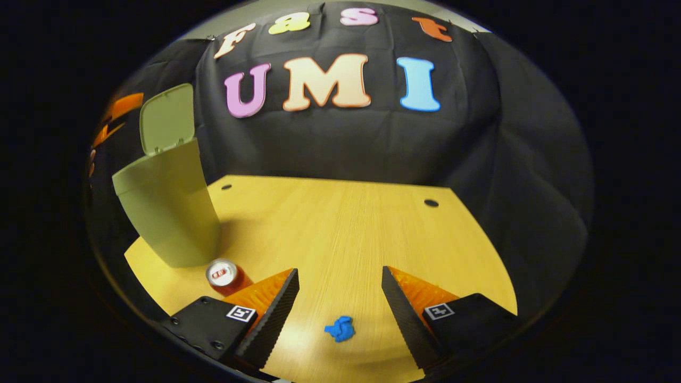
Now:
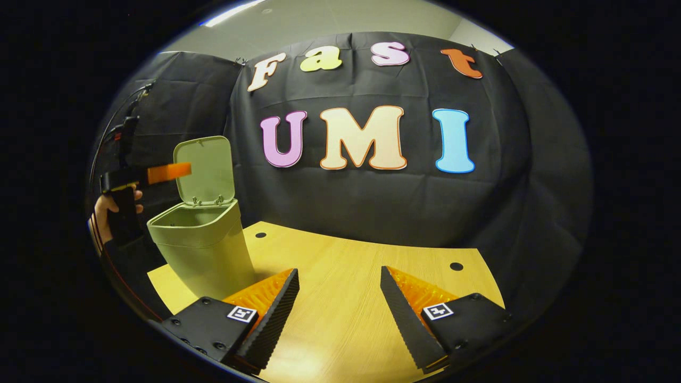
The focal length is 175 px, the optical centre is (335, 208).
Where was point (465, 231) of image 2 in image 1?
[436, 166]
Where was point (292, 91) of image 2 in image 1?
[258, 50]
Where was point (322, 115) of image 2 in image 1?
[286, 64]
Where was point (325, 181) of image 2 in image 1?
[289, 123]
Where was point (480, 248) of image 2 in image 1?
[454, 187]
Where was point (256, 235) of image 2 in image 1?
[222, 188]
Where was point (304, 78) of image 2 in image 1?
[271, 39]
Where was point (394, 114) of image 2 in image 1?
[358, 60]
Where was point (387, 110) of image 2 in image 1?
[351, 58]
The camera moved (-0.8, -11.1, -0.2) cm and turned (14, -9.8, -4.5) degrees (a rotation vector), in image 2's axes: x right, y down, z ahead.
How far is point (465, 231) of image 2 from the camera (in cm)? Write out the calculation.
In image 1: (436, 166)
Lens distortion: too large to triangulate
Estimated depth ≈ 60.1 cm
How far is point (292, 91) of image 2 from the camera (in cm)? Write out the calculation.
In image 1: (258, 50)
Lens distortion: too large to triangulate
Estimated depth ≈ 66.9 cm
